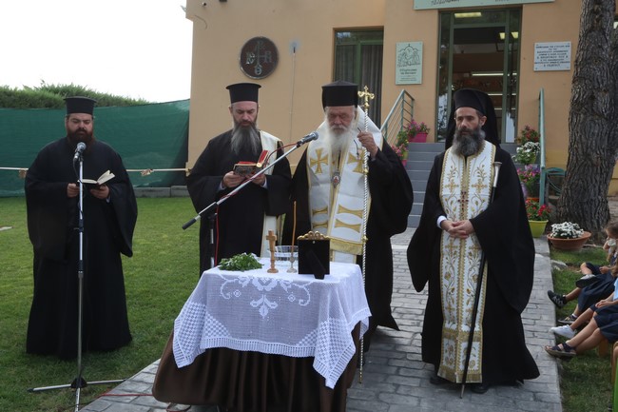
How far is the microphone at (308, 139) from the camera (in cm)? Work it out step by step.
Edge pixels: (295, 144), (318, 134)
Actual span across the line of sight ≈ 16.2 cm
Span in pixels = √((318 - 295)² + (144 - 134)²) = 25 px
Focal length ≈ 630 px
Depth = focal length × actual span / span in pixels = 630 × 16.2 / 25 = 408.2 cm
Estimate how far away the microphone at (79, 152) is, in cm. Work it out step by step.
Edge pixels: (82, 141), (76, 162)
Actual span across the line of sight ≈ 15.4 cm
Span in pixels = √((82 - 76)² + (162 - 141)²) = 22 px
Depth = focal length × actual span / span in pixels = 630 × 15.4 / 22 = 441.0 cm
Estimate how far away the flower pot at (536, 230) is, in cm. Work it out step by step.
Edge pixels: (528, 221), (547, 221)
Actual span across the line of sight ≈ 30.0 cm
Span in pixels = 547 - 528 = 19 px
Depth = focal length × actual span / span in pixels = 630 × 30.0 / 19 = 994.7 cm
